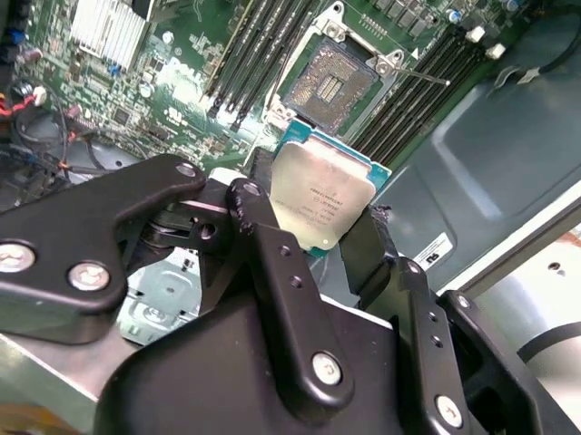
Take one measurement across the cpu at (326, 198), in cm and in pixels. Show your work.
True size ≈ 4.3 cm
Edges: (271, 166), (358, 216)
Apparent size = √((358 − 271)² + (216 − 166)²) = 100 px
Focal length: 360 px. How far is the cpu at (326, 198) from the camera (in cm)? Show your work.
Distance = focal length × true size / apparent size = 360 × 4.3 / 100 = 15.5 cm
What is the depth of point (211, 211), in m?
0.105
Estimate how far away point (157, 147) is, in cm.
31.2
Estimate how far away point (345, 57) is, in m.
0.264
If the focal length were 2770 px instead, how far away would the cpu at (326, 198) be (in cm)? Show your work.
Distance = focal length × true size / apparent size = 2770 × 4.3 / 100 = 119.1 cm
